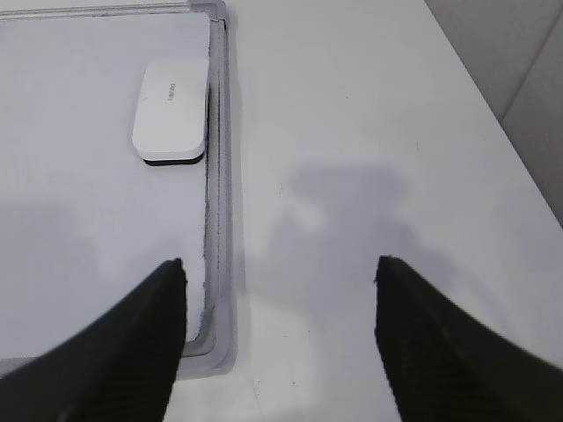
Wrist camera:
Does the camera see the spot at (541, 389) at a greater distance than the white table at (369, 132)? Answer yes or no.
no

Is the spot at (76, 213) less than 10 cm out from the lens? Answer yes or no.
no

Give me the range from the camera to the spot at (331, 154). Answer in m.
~0.399 m

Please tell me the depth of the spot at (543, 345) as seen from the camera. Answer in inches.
~11.7 in

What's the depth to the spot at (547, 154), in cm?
~45.0 cm

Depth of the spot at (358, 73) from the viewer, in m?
~0.472 m

